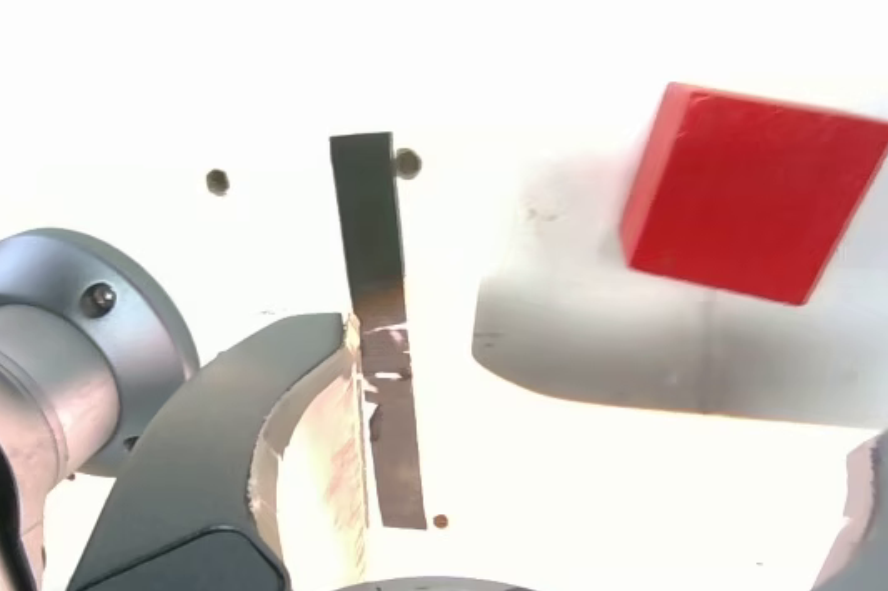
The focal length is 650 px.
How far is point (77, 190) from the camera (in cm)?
23.6
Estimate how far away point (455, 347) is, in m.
0.222
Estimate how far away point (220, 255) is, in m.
0.231
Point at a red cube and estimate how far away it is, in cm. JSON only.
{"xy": [747, 190], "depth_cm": 14.9}
